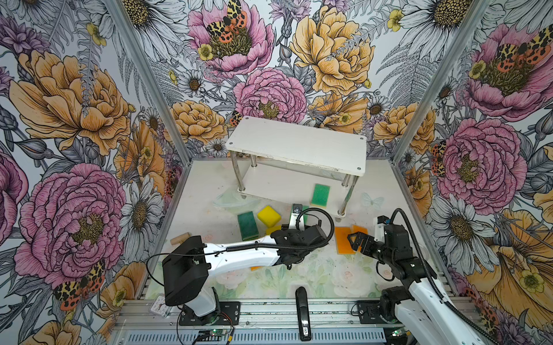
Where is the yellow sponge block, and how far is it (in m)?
(270, 218), 0.992 m
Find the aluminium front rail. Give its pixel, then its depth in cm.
(201, 323), 66.3 cm
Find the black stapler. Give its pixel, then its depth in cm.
(301, 293), 76.4 cm
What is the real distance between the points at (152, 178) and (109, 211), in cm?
26.2
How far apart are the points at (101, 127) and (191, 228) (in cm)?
49.9
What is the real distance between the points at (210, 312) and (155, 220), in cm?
54.5
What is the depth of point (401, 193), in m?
1.108
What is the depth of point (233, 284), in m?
0.817
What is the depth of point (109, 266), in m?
0.713
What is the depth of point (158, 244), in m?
0.970
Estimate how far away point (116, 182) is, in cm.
74.9
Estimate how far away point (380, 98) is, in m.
1.017
